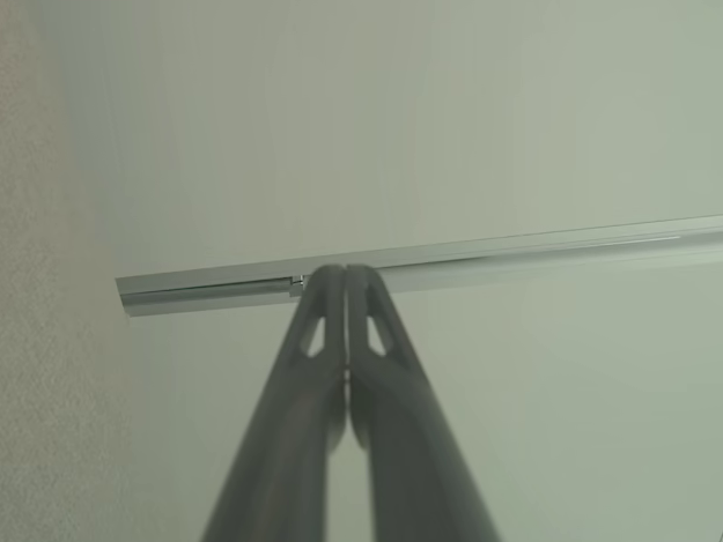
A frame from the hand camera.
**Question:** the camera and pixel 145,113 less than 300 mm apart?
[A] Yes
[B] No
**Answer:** [B] No

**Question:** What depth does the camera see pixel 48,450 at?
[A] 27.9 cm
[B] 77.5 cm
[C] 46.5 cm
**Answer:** [A] 27.9 cm

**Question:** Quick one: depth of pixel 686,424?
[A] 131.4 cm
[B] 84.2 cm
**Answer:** [B] 84.2 cm

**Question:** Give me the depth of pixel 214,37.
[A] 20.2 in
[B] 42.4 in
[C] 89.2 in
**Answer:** [A] 20.2 in

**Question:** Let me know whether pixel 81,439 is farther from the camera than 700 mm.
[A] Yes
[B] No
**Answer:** [B] No

